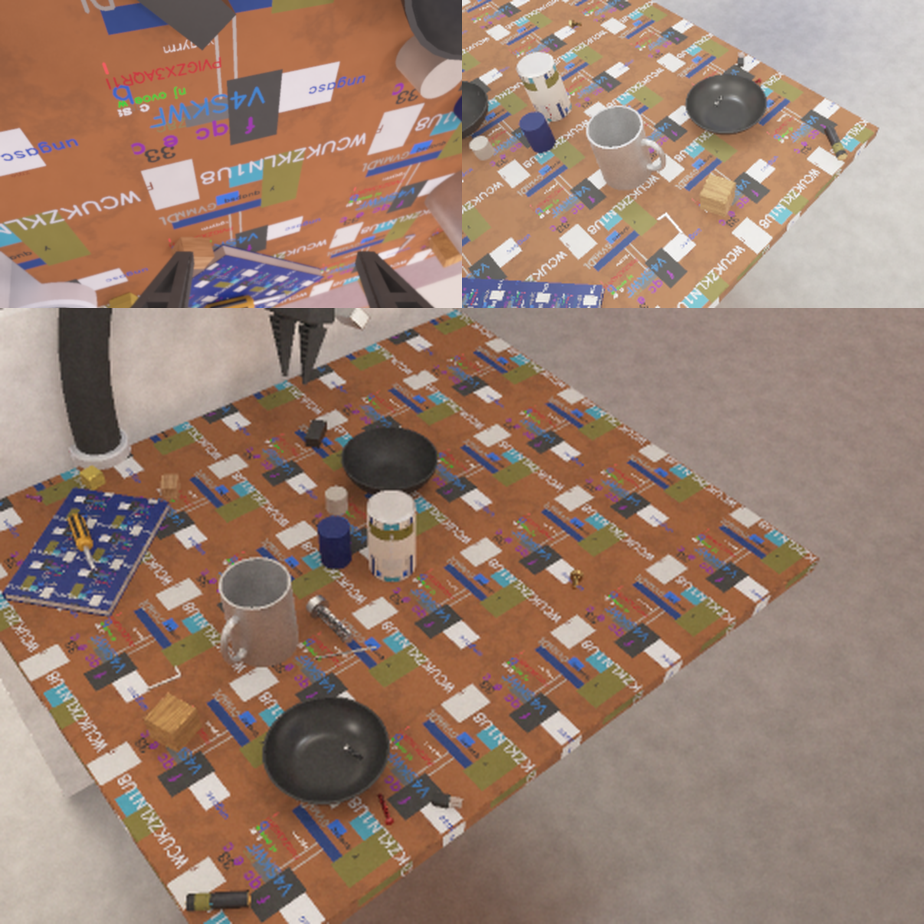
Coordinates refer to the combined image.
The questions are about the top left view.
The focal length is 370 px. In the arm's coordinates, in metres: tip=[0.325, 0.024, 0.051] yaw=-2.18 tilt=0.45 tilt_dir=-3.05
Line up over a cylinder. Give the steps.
Cylinder: at (429, 70)
Going straight down, the gripper lands at: (190, 41)
Gap right in the image ≈ 0.139 m
Gap up in the image ≈ -0.028 m
Image right, in the arm's axes = (cos(yaw), sin(yaw)) = (cos(-2.18), sin(-2.18)) = (-0.572, -0.820)
Image up, in the arm's axes = (-sin(yaw), cos(yaw)) = (0.820, -0.572)
Move = gap right × image right + gap up × image up = 0.139 × (-0.572, -0.820) + (-0.028) × (0.820, -0.572) = (-0.102, -0.098) m
New position = tip + move = (0.325, 0.024) + (-0.102, -0.098) = (0.223, -0.074) m
Length of the move = √((-0.102)² + (-0.098)²) = 0.141 m
Already lined up (within 0.02 m)? 0.141 ≥ 0.02, so no
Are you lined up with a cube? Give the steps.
Cube: at (121, 306)
Going straight down, the gripper lands at: (190, 41)
Gap right in the image ≈ -0.113 m
Gap up in the image ≈ -0.291 m
Image right, in the arm's axes = (cos(yaw), sin(yaw)) = (cos(-2.18), sin(-2.18)) = (-0.572, -0.820)
Image up, in the arm's axes = (-sin(yaw), cos(yaw)) = (0.820, -0.572)
Move = gap right × image right + gap up × image up = -0.113 × (-0.572, -0.820) + (-0.291) × (0.820, -0.572) = (-0.174, 0.259) m
New position = tip + move = (0.325, 0.024) + (-0.174, 0.259) = (0.151, 0.283) m
Length of the move = √((-0.174)² + 0.259²) = 0.312 m
Lined up (within 0.02 m)? 0.312 ≥ 0.02, so no
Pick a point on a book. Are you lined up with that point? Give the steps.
Book: at (247, 279)
Going straight down, the gripper lands at: (190, 41)
Gap right in the image ≈ 0.030 m
Gap up in the image ≈ -0.323 m
Image right, in the arm's axes = (cos(yaw), sin(yaw)) = (cos(-2.18), sin(-2.18)) = (-0.572, -0.820)
Image up, in the arm's axes = (-sin(yaw), cos(yaw)) = (0.820, -0.572)
Move = gap right × image right + gap up × image up = 0.030 × (-0.572, -0.820) + (-0.323) × (0.820, -0.572) = (-0.282, 0.160) m
New position = tip + move = (0.325, 0.024) + (-0.282, 0.160) = (0.043, 0.184) m
Length of the move = √((-0.282)² + 0.160²) = 0.324 m
Lined up (within 0.02 m)? 0.324 ≥ 0.02, so no
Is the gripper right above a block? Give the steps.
Block: at (198, 249)
Going straight down, the gripper lands at: (190, 41)
Gap right in the image ≈ -0.018 m (measured in the arm's xy plane; from this camera angle, the point appears right of the landing spot)
Gap up in the image ≈ -0.208 m
Image right, in the arm's axes = (cos(yaw), sin(yaw)) = (cos(-2.18), sin(-2.18)) = (-0.572, -0.820)
Image up, in the arm's axes = (-sin(yaw), cos(yaw)) = (0.820, -0.572)
Move = gap right × image right + gap up × image up = -0.018 × (-0.572, -0.820) + (-0.208) × (0.820, -0.572) = (-0.160, 0.134) m
New position = tip + move = (0.325, 0.024) + (-0.160, 0.134) = (0.165, 0.158) m
Length of the move = √((-0.160)² + 0.134²) = 0.209 m
Lined up (within 0.02 m)? 0.209 ≥ 0.02, so no
